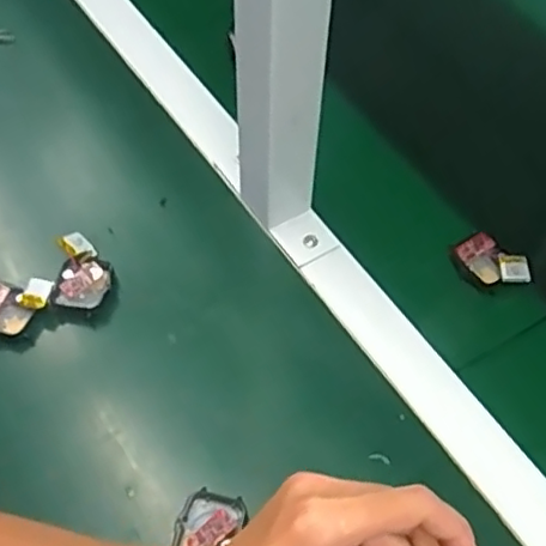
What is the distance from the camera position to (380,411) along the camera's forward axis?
46.2cm

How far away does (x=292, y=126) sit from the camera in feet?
1.589

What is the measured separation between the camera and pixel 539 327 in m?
0.500

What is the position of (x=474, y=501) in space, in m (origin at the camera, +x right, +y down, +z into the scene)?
(0.127, 0.144, 0.431)

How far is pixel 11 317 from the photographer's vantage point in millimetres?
485

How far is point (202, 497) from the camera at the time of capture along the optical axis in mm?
418

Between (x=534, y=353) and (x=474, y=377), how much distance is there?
46 mm

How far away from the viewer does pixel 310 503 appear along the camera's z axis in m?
0.296

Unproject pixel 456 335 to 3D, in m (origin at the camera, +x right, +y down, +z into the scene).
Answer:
(0.131, 0.046, 0.505)

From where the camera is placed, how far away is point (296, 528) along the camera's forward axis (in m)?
0.292

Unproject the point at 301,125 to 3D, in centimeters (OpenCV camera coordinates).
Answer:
(1.9, -9.4, 48.4)

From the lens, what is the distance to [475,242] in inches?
20.86

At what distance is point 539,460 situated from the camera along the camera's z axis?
1.479 ft
